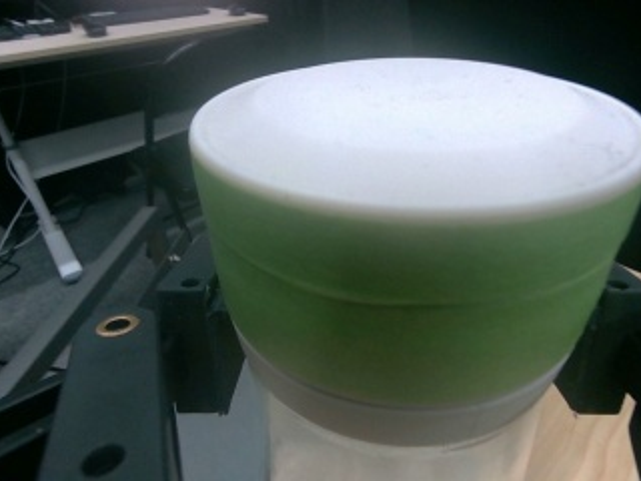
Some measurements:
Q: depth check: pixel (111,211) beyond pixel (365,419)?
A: yes
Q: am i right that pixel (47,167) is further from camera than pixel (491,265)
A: yes
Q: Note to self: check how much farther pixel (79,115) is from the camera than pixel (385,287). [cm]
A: 215.3
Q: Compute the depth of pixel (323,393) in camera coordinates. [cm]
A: 6.7
